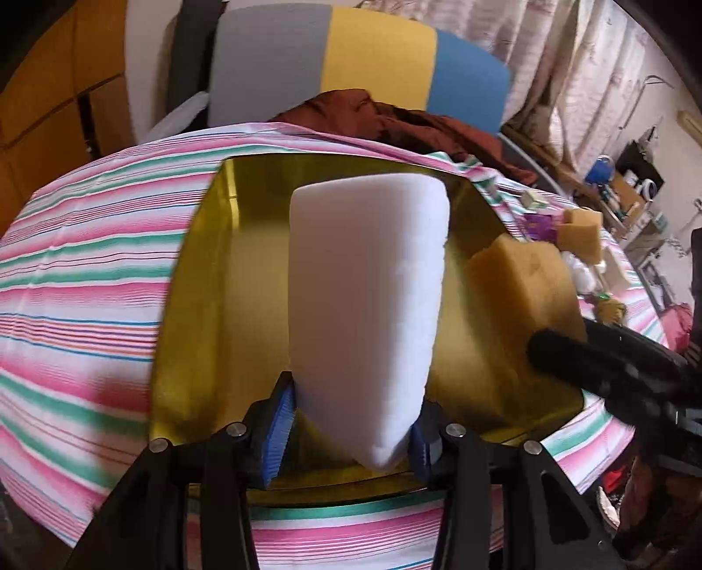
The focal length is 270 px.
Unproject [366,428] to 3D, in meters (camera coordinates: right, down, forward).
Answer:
(0.006, 0.036, 0.074)

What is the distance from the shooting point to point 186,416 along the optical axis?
4.92 inches

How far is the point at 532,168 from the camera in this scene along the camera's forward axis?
72.3cm

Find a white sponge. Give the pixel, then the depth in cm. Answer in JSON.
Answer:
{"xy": [368, 307], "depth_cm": 6.8}

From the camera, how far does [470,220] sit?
271mm

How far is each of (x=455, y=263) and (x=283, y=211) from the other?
0.184 metres

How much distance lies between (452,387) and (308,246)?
15.5 centimetres

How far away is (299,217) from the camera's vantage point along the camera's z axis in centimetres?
9.0

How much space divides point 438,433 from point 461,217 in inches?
10.92

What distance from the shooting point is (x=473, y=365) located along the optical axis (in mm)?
195

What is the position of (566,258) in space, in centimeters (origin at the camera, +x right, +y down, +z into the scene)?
(32.3, -7.0, 29.0)

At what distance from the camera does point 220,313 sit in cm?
18.5

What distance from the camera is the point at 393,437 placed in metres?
0.071

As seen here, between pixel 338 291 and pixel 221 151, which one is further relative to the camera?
pixel 221 151

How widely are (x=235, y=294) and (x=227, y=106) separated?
856 mm

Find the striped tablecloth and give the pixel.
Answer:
[79, 272]

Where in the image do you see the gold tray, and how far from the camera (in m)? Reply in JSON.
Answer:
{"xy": [210, 307], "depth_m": 0.185}

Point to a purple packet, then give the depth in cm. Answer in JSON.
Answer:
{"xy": [539, 226], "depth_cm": 32.4}

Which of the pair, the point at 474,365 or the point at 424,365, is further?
the point at 474,365

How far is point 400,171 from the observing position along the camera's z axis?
0.258m

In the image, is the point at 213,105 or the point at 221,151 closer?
the point at 221,151
